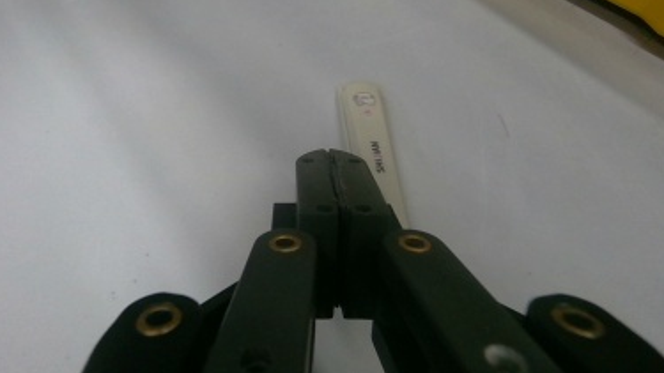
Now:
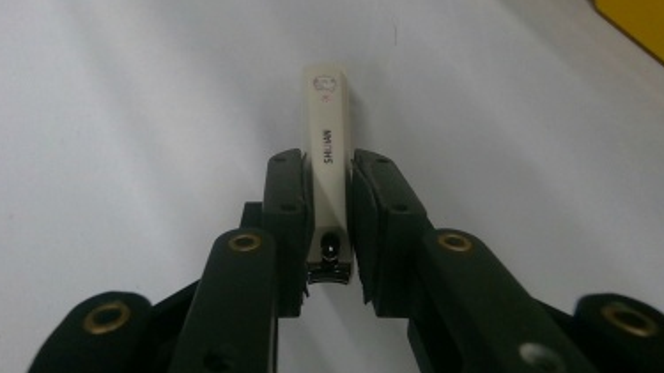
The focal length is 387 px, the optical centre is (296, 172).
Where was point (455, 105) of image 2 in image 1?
[600, 205]
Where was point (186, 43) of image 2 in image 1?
[261, 148]
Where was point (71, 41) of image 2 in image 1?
[114, 154]
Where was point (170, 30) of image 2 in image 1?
[239, 134]
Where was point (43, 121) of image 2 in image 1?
[83, 265]
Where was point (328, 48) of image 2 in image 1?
[432, 146]
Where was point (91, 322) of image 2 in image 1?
on the gripper
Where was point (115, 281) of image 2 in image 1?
out of view
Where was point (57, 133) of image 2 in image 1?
[104, 282]
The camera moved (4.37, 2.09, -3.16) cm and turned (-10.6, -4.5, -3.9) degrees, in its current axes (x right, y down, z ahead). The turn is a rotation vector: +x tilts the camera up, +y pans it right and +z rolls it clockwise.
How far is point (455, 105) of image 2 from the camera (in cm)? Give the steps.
Same point in image 1: (600, 205)
Lens distortion: small
Without the rotation = (600, 205) rotated by (10.6, 4.5, 3.9) degrees = (650, 156)
Parallax in x = 650 - 455 = 195 px
Pixels from centre = 650 - 296 = 354 px
Depth = (focal length × move right - pixels from centre × move ahead) / parallax = (387 × 4.37 - 354 × (-3.16)) / 195 = (1691.19 - (-1118.64)) / 195 = 2809.83 / 195 = 14.4 cm
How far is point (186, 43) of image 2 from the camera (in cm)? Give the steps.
Same point in image 1: (261, 148)
Lens distortion: small
Without the rotation = (261, 148) rotated by (10.6, 4.5, 3.9) degrees = (295, 73)
Parallax in x = 295 - 186 = 109 px
Pixels from centre = 295 - 296 = -1 px
Depth = (focal length × move right - pixels from centre × move ahead) / parallax = (387 × 4.37 - (-1) × (-3.16)) / 109 = (1691.19 - 3.16) / 109 = 1688.03 / 109 = 15.5 cm
